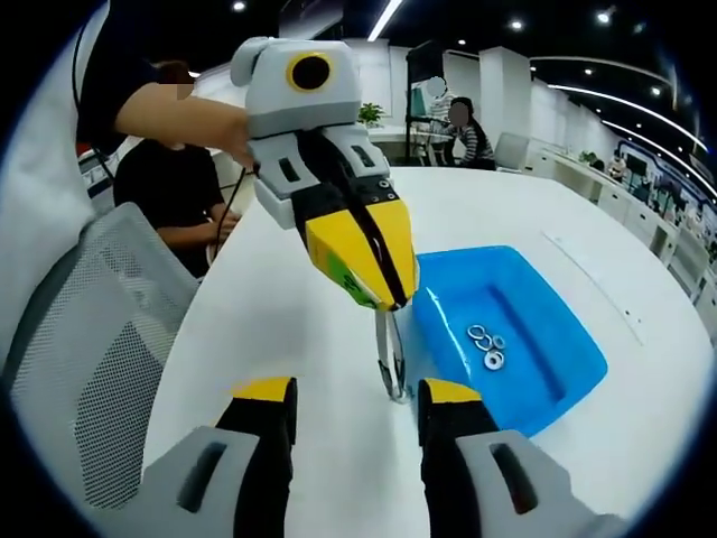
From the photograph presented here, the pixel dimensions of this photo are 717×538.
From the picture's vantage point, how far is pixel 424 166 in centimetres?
214.6

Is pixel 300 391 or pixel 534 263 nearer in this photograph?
pixel 300 391

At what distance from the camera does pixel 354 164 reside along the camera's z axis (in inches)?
4.94

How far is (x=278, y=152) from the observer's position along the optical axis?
12.2 cm

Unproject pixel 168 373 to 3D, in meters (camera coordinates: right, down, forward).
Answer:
(-0.190, 0.099, 0.161)

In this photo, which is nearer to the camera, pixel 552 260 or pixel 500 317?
pixel 500 317

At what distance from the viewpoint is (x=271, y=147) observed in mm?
123

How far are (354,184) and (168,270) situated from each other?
275 millimetres

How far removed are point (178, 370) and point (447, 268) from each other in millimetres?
283

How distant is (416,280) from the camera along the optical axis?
0.098 m

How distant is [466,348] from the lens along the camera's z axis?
0.602ft

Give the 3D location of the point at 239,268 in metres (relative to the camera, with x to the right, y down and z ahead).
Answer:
(-0.166, -0.007, 0.295)

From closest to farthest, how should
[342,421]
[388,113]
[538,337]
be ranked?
[342,421] → [538,337] → [388,113]

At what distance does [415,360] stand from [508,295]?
5.07 inches

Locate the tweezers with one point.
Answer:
[389,350]

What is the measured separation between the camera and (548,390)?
135 millimetres

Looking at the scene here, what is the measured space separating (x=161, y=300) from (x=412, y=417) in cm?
31.3

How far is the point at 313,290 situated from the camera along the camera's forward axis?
25.5 centimetres
